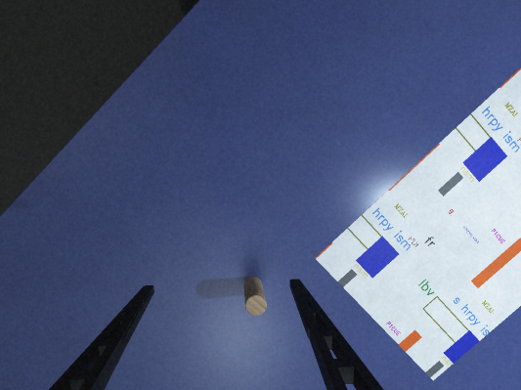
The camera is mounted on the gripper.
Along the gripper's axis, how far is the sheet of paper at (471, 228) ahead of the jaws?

Estimated 16.4 cm.

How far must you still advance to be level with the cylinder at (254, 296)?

About 10.9 cm.

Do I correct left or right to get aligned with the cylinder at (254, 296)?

Easy: right.

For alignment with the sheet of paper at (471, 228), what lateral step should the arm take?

Roughly 27.1 cm right for the sheet of paper at (471, 228).

